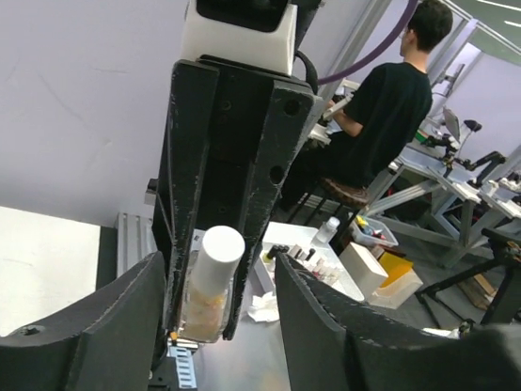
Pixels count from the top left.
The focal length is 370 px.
### Going straight to the bottle at pixel (327, 230) from the white cap at pixel (223, 244), does the wrist move toward the image's right or left side?
Right

### Wedging a spacer between the white cap at pixel (223, 244) and the bottle at pixel (327, 230), should it be placed just right or left of the white cap at pixel (223, 244) in the image?
Right

### Does the bottle at pixel (327, 230) fall short of being as close to the camera as the white cap at pixel (223, 244)?
Yes

